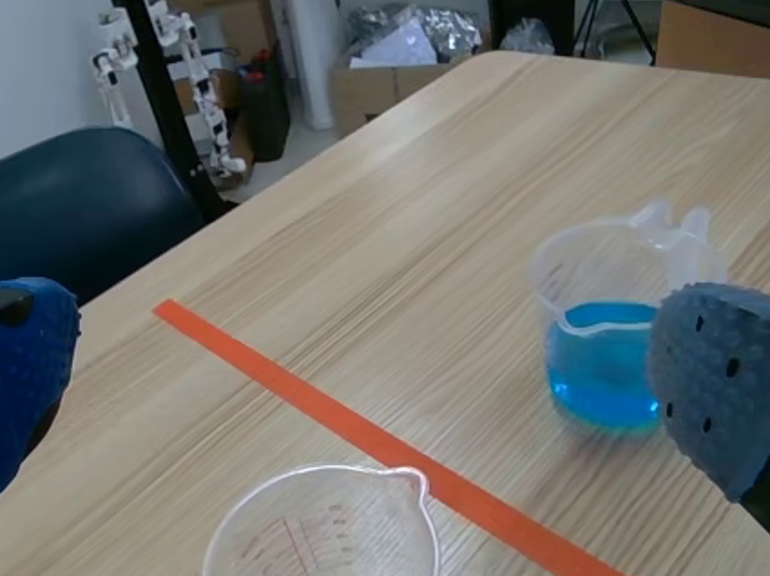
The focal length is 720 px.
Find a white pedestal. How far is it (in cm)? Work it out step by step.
Position in the image: (316, 24)
Edge pixels: (294, 39), (342, 30)
Size in pixels = √((342 - 294)² + (39 - 30)²) = 49 px
Real size ≈ 16.9 cm
Distance from the camera = focal length × real size / size in pixels = 720 × 16.9 / 49 = 248.3 cm
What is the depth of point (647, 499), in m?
0.355
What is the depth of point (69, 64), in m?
1.857
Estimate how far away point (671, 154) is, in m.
0.591
